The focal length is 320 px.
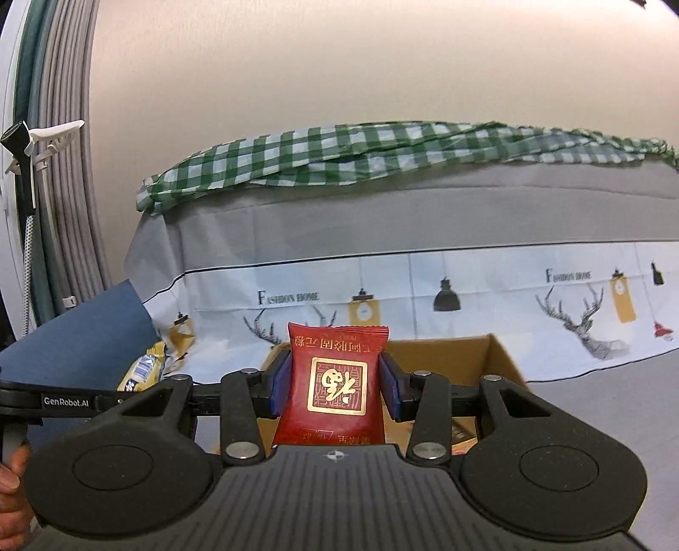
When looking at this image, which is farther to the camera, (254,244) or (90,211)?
(90,211)

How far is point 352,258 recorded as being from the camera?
633 mm

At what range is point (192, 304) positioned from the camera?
0.652 m

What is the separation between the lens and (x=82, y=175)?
789 millimetres

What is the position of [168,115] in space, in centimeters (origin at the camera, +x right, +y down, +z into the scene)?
(-51.0, -51.5, 76.8)

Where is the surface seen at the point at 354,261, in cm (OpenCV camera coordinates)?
(3.6, -4.7, 63.3)

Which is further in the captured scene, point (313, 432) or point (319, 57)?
point (319, 57)

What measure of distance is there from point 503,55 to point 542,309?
69.9 centimetres

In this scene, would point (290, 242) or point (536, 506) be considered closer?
point (536, 506)

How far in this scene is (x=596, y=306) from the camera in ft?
1.730

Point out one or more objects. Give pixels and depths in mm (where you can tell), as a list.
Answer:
- gold wrapper [142, 371]
- plain beige wall [340, 64]: 692 mm
- printed cover [425, 288]: 614 mm
- red snack pouch [338, 386]: 118 mm
- green checked cloth [340, 157]: 610 mm

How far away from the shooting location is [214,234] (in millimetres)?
652

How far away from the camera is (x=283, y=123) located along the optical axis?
2.463ft

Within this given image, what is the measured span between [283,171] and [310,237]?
0.149 metres

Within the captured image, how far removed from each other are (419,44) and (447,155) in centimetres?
38.6

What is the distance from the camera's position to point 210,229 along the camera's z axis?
2.136 feet

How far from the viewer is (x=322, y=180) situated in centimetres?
60.5

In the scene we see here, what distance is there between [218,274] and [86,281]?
623 mm
